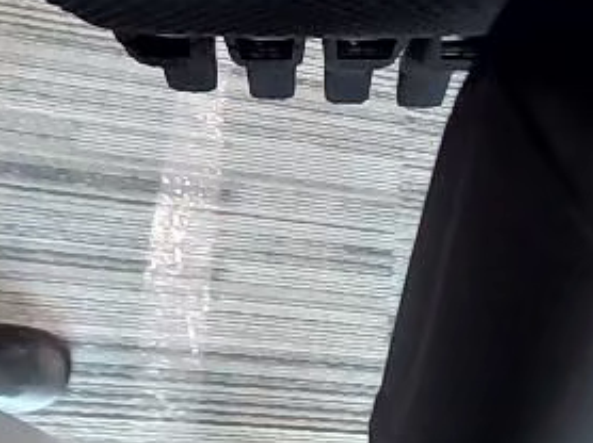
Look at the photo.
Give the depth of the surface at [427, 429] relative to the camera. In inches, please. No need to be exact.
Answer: 2
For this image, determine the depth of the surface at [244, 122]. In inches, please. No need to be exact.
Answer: 21
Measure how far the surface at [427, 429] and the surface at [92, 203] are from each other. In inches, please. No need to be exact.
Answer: 20
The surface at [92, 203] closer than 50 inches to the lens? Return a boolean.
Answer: true
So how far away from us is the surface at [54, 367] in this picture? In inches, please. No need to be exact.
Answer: 20
